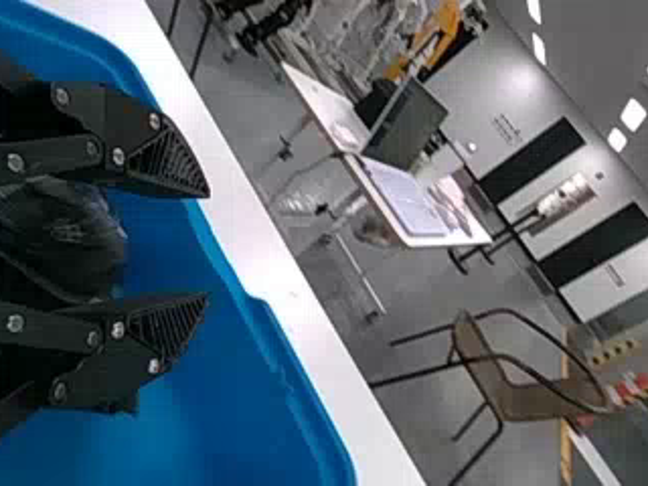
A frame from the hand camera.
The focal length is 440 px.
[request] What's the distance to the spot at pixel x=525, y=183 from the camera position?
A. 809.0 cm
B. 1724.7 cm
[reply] A
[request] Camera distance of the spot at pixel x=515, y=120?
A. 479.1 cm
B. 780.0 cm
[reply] B
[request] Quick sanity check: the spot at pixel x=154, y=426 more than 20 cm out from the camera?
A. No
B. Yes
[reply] B
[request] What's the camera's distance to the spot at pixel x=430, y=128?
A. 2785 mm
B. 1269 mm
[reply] B
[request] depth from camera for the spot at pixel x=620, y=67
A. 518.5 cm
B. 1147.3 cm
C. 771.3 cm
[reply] A
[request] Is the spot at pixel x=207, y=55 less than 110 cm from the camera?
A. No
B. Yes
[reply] A
